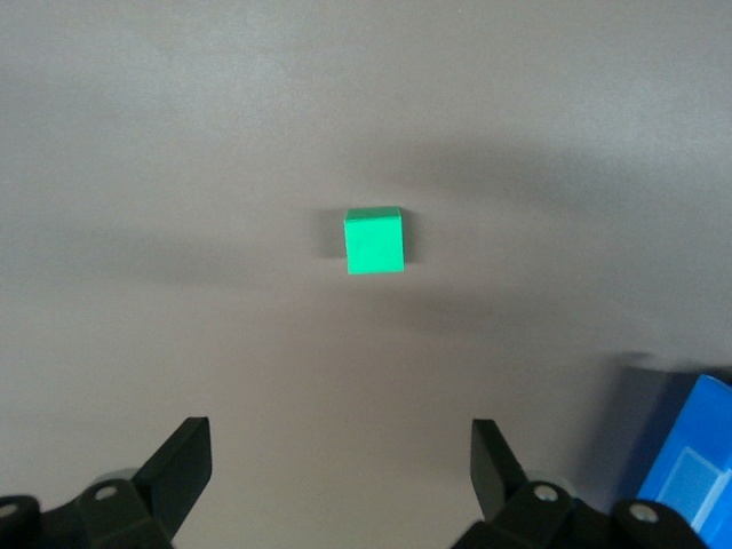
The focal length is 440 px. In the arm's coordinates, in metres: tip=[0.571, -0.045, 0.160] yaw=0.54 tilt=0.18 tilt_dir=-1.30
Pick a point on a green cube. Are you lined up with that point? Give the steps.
Green cube: pixel (374, 243)
Where the gripper would land: (363, 317)
Gap right in the image ≈ 0.010 m
Gap up in the image ≈ 0.055 m
Image right, in the arm's axes = (cos(yaw), sin(yaw)) = (cos(0.54), sin(0.54)) = (0.858, 0.514)
Image up, in the arm's axes = (-sin(yaw), cos(yaw)) = (-0.514, 0.858)
Move = gap right × image right + gap up × image up = 0.010 × (0.858, 0.514) + 0.055 × (-0.514, 0.858) = (-0.020, 0.052) m
Target = tip + move = (0.571, -0.045) + (-0.020, 0.052) = (0.551, 0.007) m
Length of the move = √((-0.020)² + 0.052²) = 0.056 m
Lined up (within 0.02 m)? 0.056 ≥ 0.02, so no
